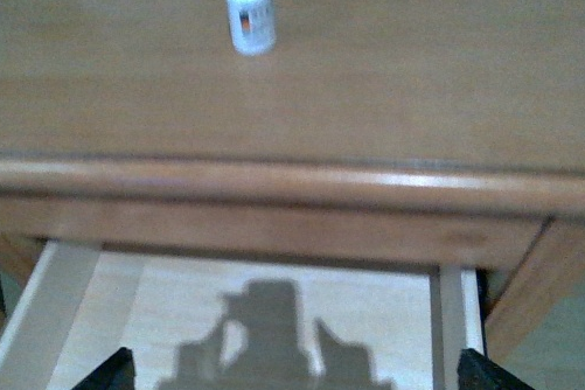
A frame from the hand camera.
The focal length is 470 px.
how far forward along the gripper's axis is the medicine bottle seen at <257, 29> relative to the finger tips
25.1 cm
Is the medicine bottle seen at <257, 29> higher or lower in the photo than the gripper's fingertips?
higher
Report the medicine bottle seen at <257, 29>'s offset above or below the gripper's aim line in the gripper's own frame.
up 5.1 cm
